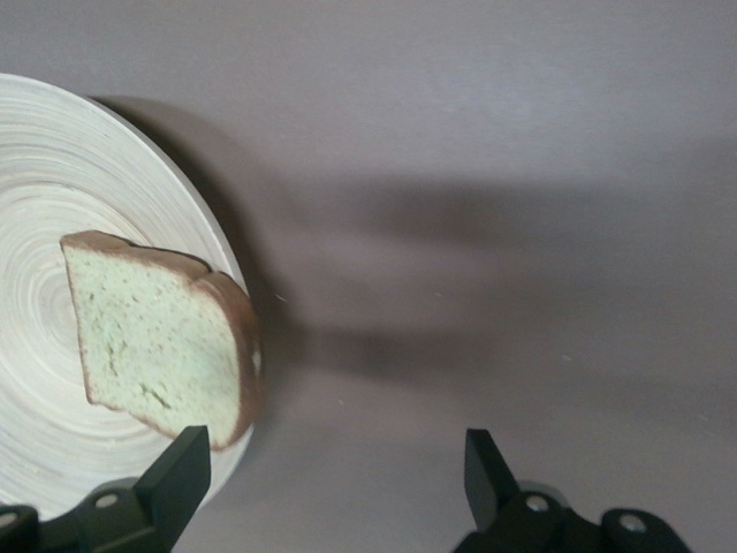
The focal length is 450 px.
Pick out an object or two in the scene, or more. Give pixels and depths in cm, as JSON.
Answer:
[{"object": "bread", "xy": [162, 346], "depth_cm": 25.6}]

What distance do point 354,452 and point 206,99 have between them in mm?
239

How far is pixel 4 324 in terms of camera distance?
12.53 inches

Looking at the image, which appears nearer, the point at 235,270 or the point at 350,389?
the point at 235,270

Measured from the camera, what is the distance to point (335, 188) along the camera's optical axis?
25.4 centimetres

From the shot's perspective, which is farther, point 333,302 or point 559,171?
point 333,302

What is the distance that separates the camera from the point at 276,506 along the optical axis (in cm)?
32.5

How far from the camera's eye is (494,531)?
0.093 metres

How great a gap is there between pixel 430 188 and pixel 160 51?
0.175 m

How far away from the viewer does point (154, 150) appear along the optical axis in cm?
23.3

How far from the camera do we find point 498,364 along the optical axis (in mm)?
260

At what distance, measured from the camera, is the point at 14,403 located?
330mm

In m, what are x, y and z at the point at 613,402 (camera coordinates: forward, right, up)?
(0.251, 0.137, -0.071)

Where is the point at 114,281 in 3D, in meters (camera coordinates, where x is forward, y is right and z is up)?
(0.259, -0.150, -0.002)

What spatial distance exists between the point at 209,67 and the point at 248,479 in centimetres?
27.7

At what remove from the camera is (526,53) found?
216mm

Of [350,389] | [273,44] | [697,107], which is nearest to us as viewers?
[697,107]

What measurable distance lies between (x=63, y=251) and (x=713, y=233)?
35.9cm
